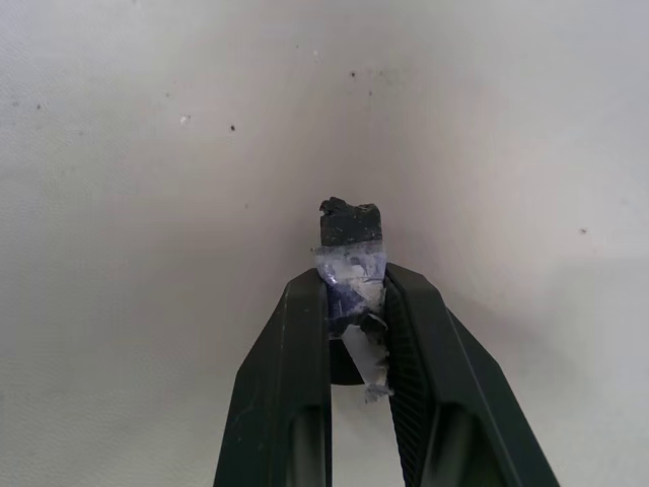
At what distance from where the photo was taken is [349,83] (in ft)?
0.402

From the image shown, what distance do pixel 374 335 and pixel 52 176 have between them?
0.324 feet

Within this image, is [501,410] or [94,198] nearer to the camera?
[501,410]

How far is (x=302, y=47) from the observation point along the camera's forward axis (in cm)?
12.6

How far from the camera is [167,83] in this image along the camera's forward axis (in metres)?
0.119

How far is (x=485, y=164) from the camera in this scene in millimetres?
120

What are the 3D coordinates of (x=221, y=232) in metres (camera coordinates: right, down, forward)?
(-0.027, -0.003, 0.110)

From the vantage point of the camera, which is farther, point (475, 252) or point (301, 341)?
point (475, 252)

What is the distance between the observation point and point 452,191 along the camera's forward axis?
11.7 centimetres

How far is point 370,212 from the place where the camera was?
0.305 ft

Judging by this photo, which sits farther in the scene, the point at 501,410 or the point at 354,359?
the point at 354,359

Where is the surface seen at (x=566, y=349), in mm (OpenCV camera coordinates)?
(69, 29, 110)

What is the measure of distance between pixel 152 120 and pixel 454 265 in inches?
3.79

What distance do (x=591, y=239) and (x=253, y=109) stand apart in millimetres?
107

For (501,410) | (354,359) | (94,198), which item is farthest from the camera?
(94,198)

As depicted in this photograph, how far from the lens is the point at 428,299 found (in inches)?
2.94

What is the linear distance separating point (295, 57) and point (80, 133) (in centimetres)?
6.8

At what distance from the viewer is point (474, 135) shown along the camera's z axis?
12.2 centimetres

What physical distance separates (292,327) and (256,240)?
45mm

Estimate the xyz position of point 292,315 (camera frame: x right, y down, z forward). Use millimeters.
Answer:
(-5, 13, 72)

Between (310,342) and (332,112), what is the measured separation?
0.078 meters

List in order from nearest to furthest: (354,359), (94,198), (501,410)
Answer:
1. (501,410)
2. (354,359)
3. (94,198)

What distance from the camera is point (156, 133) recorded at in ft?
0.380
